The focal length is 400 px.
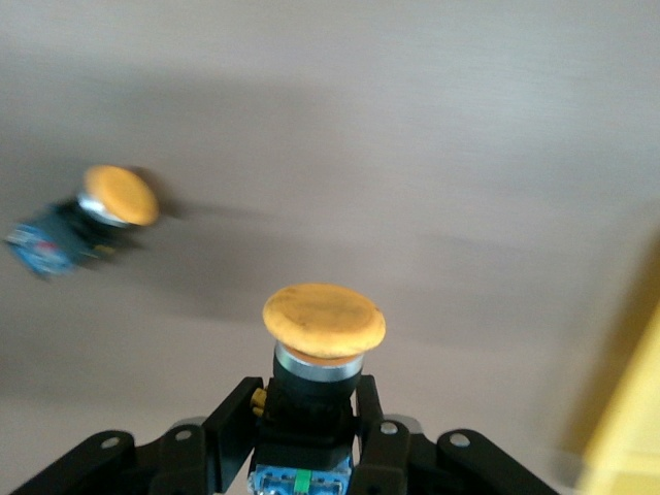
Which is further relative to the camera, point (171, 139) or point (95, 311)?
point (95, 311)

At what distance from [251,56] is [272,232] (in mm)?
106

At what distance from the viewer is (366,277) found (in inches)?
10.83

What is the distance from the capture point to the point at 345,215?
0.850 ft

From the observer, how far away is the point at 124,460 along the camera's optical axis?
102 mm

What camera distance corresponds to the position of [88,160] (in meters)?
0.244

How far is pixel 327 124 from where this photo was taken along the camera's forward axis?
0.784 feet

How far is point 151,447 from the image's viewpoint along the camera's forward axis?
11.0 centimetres

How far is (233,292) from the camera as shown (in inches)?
10.90

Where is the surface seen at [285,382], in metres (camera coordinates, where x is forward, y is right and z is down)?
(0.129, -0.015, 0.043)

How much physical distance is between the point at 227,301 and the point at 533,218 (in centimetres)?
21.5

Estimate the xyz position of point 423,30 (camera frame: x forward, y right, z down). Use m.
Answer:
(0.222, 0.051, -0.123)

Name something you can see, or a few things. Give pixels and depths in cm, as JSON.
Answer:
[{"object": "yellow-capped button", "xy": [323, 323], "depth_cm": 12.2}]

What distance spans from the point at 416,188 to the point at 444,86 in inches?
2.44

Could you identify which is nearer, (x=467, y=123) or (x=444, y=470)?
(x=444, y=470)

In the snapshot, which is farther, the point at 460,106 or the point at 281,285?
the point at 281,285

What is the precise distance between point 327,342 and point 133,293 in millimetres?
209

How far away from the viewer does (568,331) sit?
0.964 ft
